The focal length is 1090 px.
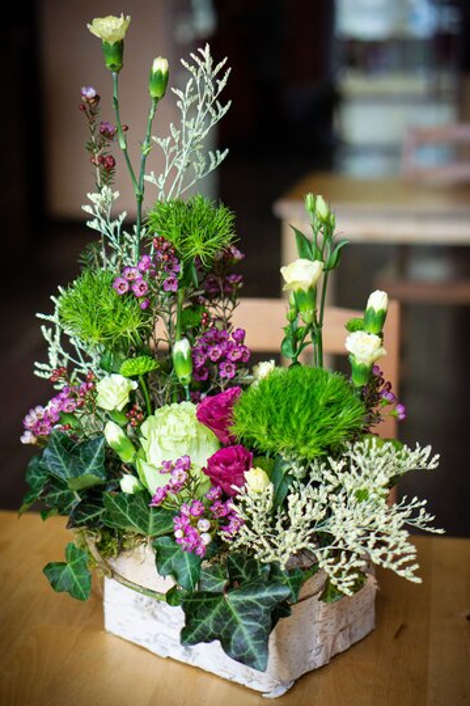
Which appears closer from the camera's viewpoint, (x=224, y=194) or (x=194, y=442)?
(x=194, y=442)

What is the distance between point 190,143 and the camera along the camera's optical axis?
1020mm

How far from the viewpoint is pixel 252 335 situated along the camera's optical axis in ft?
5.58

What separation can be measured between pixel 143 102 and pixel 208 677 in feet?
19.1

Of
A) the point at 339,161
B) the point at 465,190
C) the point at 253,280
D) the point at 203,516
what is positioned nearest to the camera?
the point at 203,516

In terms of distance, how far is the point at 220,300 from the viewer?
3.64 feet

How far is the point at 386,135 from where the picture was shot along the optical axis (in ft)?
34.5

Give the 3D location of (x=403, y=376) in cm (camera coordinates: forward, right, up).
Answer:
(402, 62, -9)

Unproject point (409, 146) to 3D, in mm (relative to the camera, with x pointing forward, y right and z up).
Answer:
(3975, 635, 754)

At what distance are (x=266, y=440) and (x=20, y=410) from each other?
9.40 ft

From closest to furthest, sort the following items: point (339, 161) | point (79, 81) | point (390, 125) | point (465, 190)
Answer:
point (465, 190), point (79, 81), point (339, 161), point (390, 125)

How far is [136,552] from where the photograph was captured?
1.04 meters

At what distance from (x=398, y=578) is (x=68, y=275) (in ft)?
14.4

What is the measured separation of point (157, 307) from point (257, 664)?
0.34m

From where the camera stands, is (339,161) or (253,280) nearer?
(253,280)

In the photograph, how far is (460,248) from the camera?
4.84 metres

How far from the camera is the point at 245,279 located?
5531 millimetres

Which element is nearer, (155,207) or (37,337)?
(155,207)

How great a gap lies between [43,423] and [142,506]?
0.14 m

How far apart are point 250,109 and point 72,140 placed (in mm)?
3551

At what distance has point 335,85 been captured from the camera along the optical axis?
12106 millimetres

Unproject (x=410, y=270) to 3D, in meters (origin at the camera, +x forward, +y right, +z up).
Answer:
(3.91, 0.63, 0.30)

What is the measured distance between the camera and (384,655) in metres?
1.10
